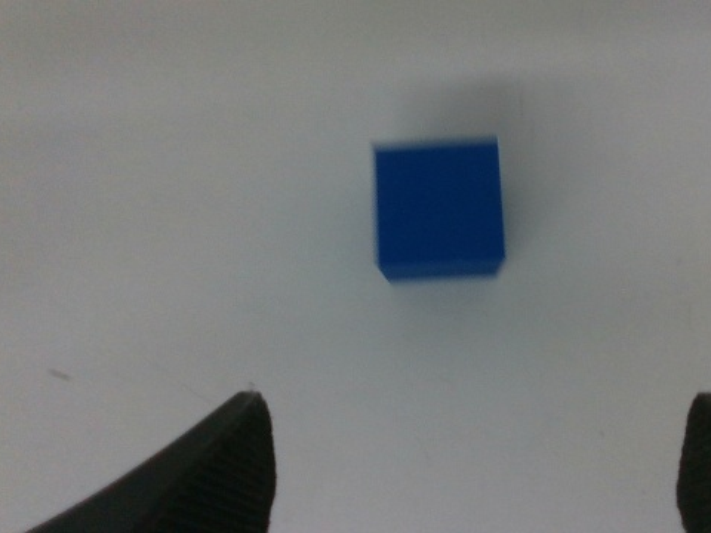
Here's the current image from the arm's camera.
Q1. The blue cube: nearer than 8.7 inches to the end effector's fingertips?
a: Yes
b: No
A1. a

